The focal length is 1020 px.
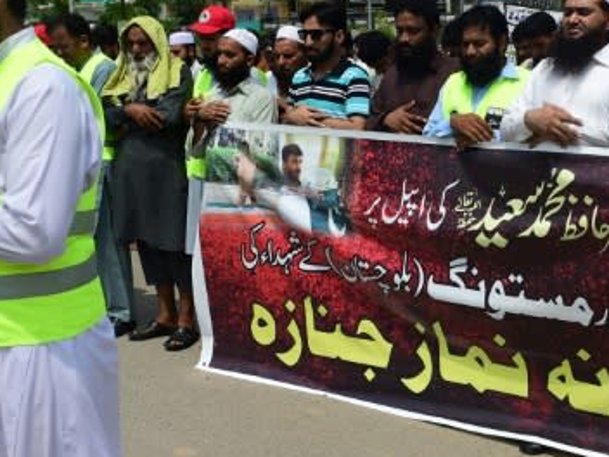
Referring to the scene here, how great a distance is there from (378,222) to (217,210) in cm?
112

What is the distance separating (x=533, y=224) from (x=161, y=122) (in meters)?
2.77

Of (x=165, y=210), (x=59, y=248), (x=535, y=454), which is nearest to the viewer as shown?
(x=59, y=248)

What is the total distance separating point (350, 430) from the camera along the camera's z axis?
15.4 ft

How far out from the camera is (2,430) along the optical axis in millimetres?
2697

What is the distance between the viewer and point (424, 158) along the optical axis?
476cm

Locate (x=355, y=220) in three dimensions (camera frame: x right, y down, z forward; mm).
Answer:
(254, -39, 5051)

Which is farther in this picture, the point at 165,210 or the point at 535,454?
the point at 165,210

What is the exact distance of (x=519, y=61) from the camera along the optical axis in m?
9.28

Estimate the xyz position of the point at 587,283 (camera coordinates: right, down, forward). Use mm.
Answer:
(1171, 227, 4145)

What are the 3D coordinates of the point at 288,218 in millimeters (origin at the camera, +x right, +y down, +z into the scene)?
(-81, -50, 5357)

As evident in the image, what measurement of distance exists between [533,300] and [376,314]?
2.91 feet

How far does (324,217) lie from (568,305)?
1457 mm

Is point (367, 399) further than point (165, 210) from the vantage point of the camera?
No

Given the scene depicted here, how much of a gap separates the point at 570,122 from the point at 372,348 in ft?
4.96

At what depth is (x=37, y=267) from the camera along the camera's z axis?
2623 millimetres

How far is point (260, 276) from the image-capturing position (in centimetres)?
546

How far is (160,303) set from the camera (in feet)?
22.3

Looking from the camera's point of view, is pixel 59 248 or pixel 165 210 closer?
pixel 59 248

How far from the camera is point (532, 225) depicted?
433 centimetres

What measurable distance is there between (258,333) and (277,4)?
5948cm

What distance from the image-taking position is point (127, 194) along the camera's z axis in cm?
647

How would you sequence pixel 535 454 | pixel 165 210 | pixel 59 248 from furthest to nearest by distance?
1. pixel 165 210
2. pixel 535 454
3. pixel 59 248
